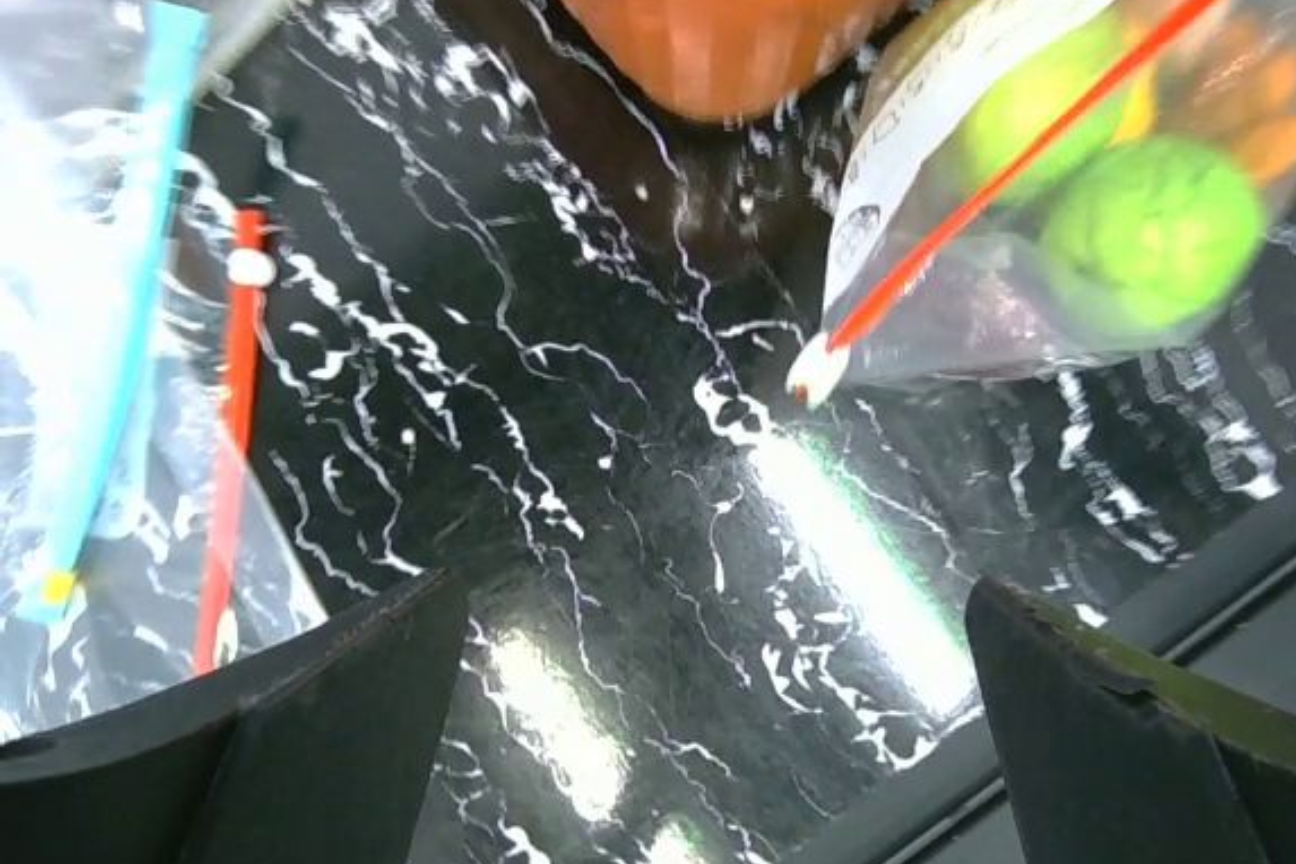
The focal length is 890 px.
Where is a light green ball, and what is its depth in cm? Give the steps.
Position in the image: (1159, 218)
Edge pixels: (1107, 153), (1197, 315)
Span in pixels = √((1197 - 1107)² + (315 - 153)²) = 185 px
Physical span ≈ 6.4 cm
Distance from the camera = focal length · physical span / span in pixels = 890 · 6.4 / 185 = 30.8 cm
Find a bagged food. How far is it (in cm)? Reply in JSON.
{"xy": [1089, 136], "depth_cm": 29.9}
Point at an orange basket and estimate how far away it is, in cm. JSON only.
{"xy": [720, 23], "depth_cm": 29.9}
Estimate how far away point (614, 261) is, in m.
0.41
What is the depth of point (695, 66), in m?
0.34
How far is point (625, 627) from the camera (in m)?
0.40
